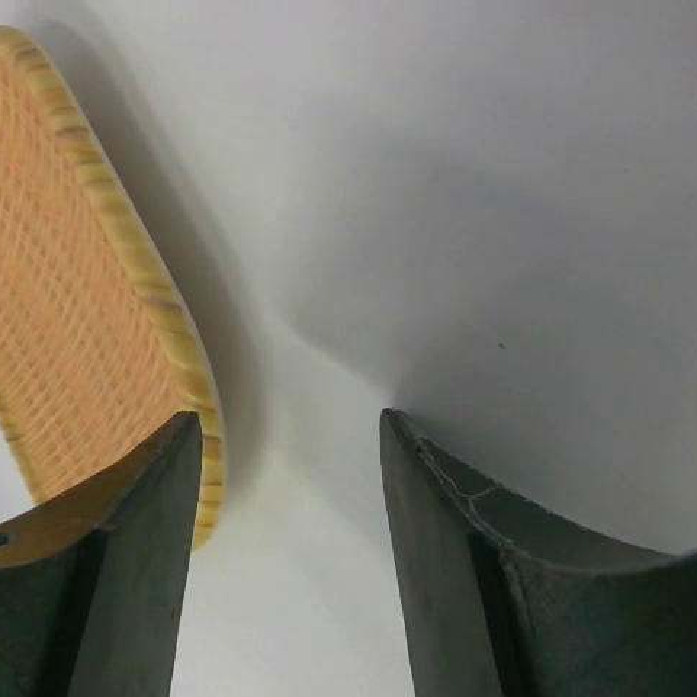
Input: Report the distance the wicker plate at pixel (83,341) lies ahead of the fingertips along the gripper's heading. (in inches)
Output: 3.5 inches
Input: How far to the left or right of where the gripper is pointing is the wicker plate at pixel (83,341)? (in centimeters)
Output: 8.8 centimeters to the left
